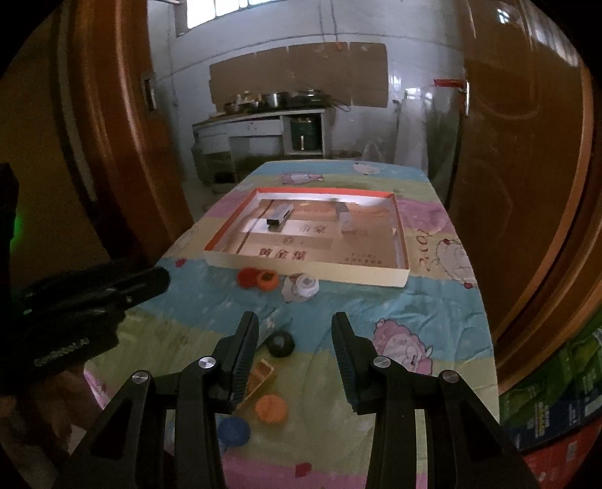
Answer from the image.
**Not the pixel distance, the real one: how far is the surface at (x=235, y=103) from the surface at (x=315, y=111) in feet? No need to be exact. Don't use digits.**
three feet

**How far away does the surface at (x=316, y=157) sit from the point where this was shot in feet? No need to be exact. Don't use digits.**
six feet

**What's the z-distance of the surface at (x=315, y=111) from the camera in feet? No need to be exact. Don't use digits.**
five feet

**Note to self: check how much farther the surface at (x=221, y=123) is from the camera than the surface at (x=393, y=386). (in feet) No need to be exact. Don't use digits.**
five feet

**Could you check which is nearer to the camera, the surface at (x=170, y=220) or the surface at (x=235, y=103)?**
the surface at (x=170, y=220)

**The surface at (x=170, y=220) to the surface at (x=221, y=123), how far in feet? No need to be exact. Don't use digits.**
six feet

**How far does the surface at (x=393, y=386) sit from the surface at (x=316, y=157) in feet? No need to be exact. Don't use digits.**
six feet

